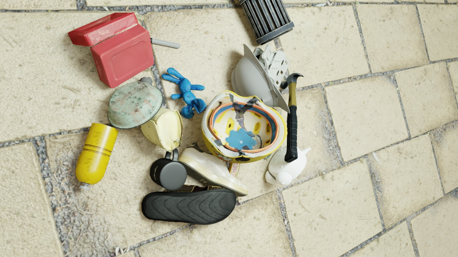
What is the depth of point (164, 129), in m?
0.854
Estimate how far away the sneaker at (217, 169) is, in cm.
100.1
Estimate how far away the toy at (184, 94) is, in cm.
98.1
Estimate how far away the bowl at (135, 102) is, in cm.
86.4
